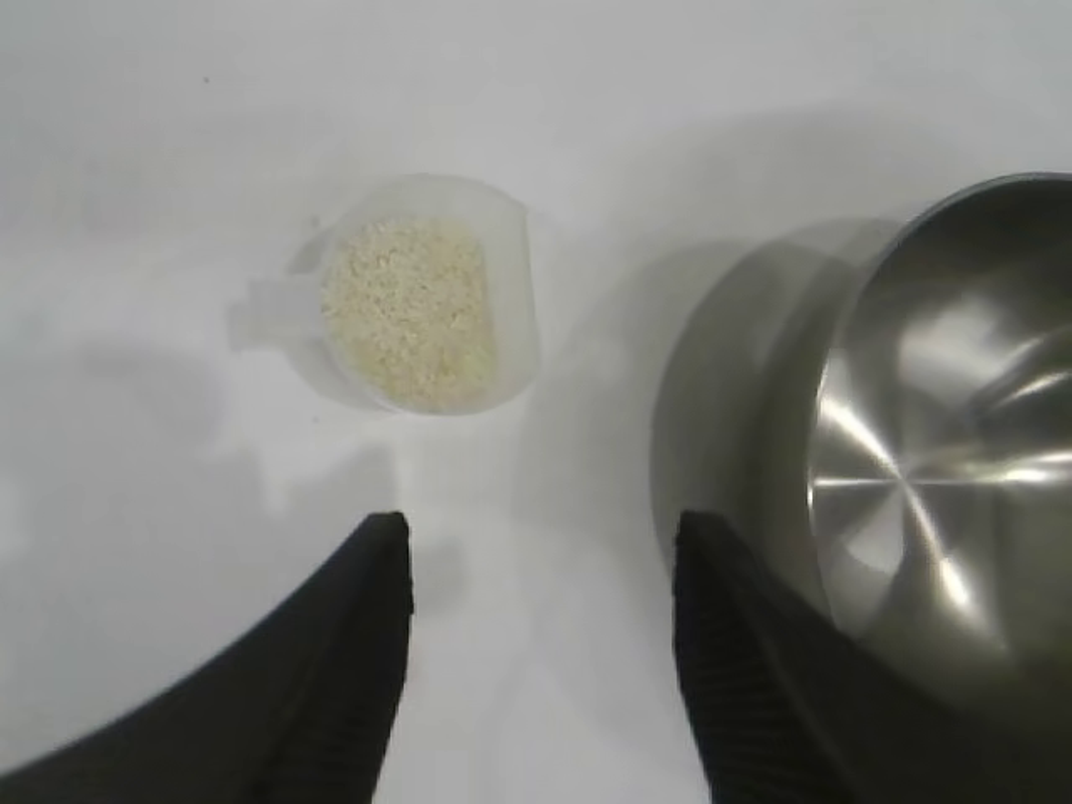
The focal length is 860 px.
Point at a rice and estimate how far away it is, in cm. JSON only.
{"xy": [407, 310], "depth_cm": 25.7}
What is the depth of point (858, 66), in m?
0.387
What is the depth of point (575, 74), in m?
0.342
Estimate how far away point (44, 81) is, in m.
0.281
